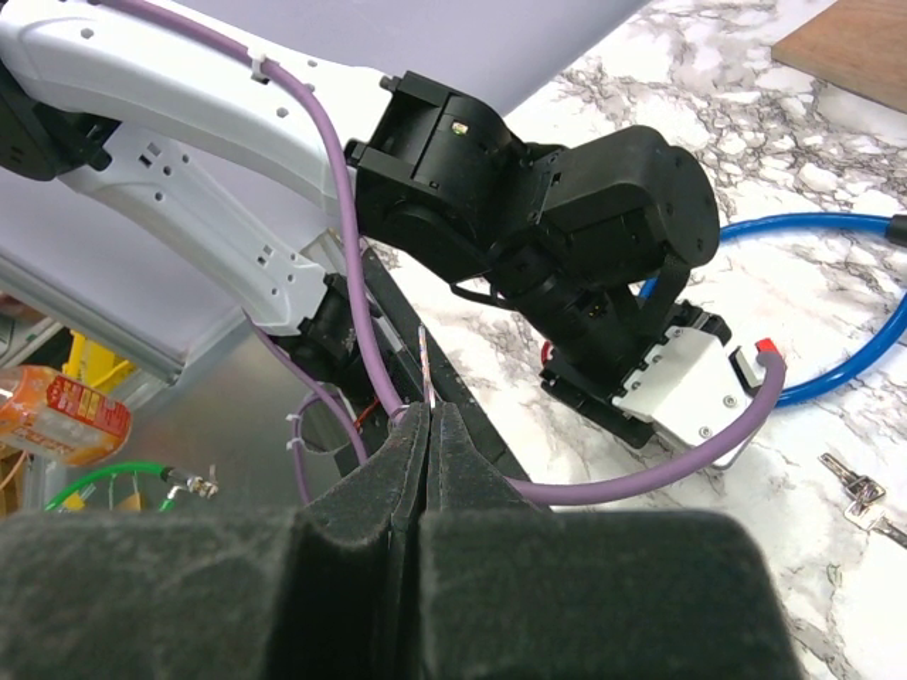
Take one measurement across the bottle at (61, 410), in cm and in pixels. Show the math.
True size ≈ 10.7 cm
Edges: (46, 458), (72, 378)
Apparent size = √((72 − 46)² + (458 − 378)²) = 84 px
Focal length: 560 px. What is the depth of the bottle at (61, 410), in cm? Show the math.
Distance from the camera = focal length × true size / apparent size = 560 × 10.7 / 84 = 71.3 cm
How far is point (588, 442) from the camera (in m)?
0.461
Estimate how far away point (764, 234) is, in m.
0.488
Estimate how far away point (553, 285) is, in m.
0.306
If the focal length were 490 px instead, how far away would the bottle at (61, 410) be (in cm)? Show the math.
Distance from the camera = focal length × true size / apparent size = 490 × 10.7 / 84 = 62.4 cm
